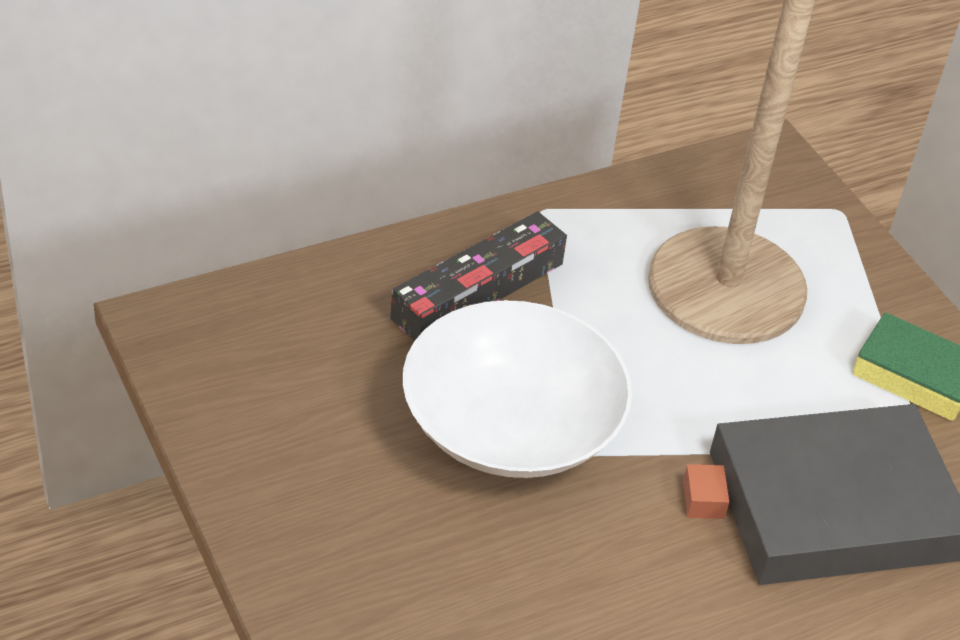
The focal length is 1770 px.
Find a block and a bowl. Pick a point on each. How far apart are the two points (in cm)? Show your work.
Block: pixel (705, 491), depth: about 142.4 cm
Bowl: pixel (516, 388), depth: about 150.9 cm
Gap across the image: about 17.0 cm
Depth gap = 150.9 - 142.4 = 8.5 cm
Distance = sqrt(gap across the image^2 + depth gap^2) = sqrt(17.0^2 + 8.5^2) = 19.0 cm
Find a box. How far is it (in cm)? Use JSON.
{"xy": [838, 493], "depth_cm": 141.1}
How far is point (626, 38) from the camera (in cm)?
207.3
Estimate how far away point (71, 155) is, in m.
1.82
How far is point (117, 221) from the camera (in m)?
1.91
